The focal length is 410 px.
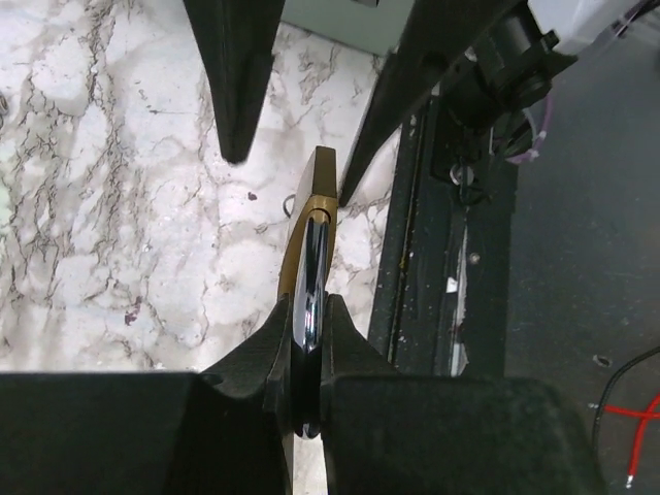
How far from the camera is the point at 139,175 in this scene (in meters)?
0.364

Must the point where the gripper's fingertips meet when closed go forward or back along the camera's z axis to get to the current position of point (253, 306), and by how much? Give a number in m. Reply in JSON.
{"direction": "forward", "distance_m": 0.217}

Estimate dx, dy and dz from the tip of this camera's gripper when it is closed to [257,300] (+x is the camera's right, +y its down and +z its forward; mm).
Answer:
(-63, 25, 219)

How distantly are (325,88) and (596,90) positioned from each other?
418mm

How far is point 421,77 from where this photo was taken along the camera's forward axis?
0.120 metres

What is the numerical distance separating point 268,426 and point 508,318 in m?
0.437

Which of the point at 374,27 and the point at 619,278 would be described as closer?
the point at 374,27

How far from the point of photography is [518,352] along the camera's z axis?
43.4 cm

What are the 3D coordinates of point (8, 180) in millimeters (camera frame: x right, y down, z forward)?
(-270, -59, 332)

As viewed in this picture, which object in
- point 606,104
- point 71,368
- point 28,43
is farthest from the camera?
point 606,104

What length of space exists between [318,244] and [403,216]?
32.5 centimetres

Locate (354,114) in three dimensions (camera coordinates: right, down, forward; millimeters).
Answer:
(23, -153, 448)

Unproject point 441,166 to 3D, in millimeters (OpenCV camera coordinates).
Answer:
(123, -98, 459)

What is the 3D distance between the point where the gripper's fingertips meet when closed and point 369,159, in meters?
0.058

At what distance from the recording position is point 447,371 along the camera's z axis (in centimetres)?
40.6

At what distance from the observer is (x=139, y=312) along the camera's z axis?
1.105 ft

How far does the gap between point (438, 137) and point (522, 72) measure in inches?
4.63

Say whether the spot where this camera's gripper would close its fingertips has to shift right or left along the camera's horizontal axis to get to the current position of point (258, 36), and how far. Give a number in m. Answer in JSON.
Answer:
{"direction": "left", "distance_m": 0.022}

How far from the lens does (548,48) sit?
1.119 feet

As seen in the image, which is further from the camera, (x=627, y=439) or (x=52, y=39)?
(x=627, y=439)

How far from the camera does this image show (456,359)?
1.347ft

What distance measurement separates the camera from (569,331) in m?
0.461

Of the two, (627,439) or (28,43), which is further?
(627,439)

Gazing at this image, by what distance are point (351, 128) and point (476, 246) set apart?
19.2 cm

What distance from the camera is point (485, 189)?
47.0 centimetres

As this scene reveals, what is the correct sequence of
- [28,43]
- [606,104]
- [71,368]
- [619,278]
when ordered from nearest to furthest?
[71,368], [28,43], [619,278], [606,104]

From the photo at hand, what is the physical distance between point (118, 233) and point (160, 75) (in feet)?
0.538
